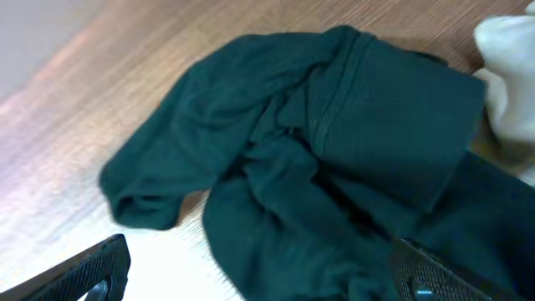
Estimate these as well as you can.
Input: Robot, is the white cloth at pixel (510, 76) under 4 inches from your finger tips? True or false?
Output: False
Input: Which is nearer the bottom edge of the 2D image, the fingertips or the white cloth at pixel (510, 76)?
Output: The fingertips
